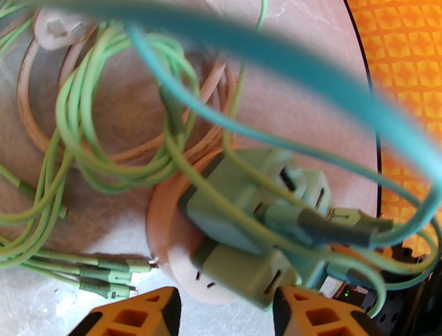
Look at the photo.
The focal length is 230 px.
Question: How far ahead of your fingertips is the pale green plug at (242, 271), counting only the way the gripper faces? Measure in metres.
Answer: 0.012 metres

